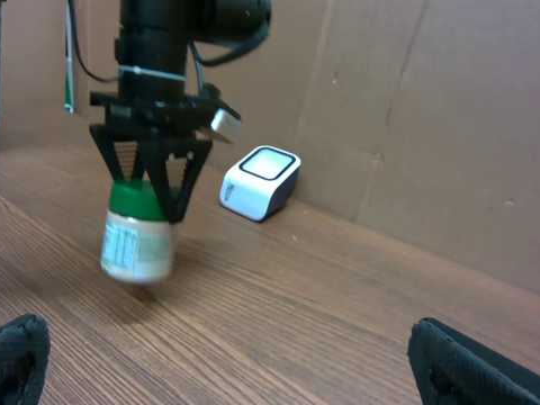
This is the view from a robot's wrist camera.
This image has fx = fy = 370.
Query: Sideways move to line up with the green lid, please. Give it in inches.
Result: 3.5 in to the left
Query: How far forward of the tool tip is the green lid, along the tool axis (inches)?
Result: approximately 8.2 in
